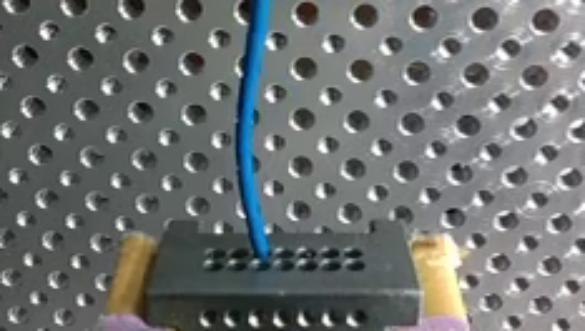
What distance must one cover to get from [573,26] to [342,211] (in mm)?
108

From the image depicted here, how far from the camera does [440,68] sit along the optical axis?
0.266m

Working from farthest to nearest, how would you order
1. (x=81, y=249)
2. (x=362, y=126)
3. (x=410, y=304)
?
1. (x=81, y=249)
2. (x=362, y=126)
3. (x=410, y=304)

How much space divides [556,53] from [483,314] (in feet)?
0.379

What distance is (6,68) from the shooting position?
27.2 centimetres

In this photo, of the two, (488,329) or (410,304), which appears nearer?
(410,304)

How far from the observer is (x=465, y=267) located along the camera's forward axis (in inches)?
12.10

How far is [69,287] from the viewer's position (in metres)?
0.320

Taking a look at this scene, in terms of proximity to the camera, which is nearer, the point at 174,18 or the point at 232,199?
the point at 174,18

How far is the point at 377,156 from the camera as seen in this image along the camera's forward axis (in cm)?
28.4

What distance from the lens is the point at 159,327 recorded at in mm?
119

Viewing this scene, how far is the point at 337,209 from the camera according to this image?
0.296 metres

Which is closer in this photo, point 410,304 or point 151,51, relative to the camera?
point 410,304

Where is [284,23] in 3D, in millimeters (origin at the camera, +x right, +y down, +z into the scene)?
(-3, -49, 260)

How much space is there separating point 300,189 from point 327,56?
2.18 inches

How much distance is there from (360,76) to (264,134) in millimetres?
41

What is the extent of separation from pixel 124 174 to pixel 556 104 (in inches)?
6.42

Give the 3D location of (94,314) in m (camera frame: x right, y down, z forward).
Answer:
(-0.086, 0.065, 0.327)

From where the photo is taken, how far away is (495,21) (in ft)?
0.848

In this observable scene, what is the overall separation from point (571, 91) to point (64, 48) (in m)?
0.180

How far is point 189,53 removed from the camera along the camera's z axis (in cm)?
27.1

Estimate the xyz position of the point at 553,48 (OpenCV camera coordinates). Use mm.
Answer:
(89, -40, 261)

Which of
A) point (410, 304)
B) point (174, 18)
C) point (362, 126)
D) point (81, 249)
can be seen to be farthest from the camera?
point (81, 249)
